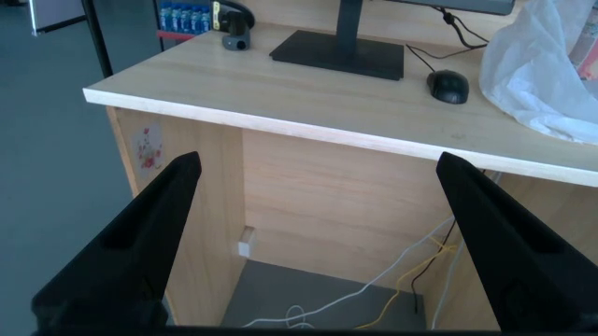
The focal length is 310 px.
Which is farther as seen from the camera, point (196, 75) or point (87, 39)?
point (87, 39)

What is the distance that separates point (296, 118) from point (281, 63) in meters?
0.200

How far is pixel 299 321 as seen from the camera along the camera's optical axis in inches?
45.20

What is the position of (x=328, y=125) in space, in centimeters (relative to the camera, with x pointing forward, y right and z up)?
(36.2, 3.5, 5.7)

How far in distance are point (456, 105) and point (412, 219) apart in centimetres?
67.5

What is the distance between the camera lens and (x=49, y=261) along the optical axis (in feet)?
4.456

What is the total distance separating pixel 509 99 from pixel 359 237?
31.33 inches

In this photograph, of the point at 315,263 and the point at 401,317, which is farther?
the point at 315,263

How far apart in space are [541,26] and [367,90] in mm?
265

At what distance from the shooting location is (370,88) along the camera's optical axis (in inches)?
18.59

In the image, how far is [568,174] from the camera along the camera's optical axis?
13.16 inches

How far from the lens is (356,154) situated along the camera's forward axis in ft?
3.069

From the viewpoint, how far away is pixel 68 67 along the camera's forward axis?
2.421m

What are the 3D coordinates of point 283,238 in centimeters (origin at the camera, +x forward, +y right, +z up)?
(122.3, -5.8, -25.5)

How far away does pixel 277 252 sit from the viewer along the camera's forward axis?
4.208ft

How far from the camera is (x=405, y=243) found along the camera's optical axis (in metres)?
1.118

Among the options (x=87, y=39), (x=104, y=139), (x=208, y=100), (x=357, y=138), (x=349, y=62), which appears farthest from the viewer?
(x=87, y=39)

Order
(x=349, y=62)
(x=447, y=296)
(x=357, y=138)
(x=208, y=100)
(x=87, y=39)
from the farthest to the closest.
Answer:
(x=87, y=39) > (x=447, y=296) > (x=349, y=62) > (x=208, y=100) > (x=357, y=138)

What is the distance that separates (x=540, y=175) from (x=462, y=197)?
31.0 centimetres

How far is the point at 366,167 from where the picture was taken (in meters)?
0.960

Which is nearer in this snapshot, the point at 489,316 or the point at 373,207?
the point at 489,316

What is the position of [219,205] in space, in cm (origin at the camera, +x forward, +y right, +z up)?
(89.1, -22.8, -9.2)

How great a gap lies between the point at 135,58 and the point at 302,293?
216.8cm
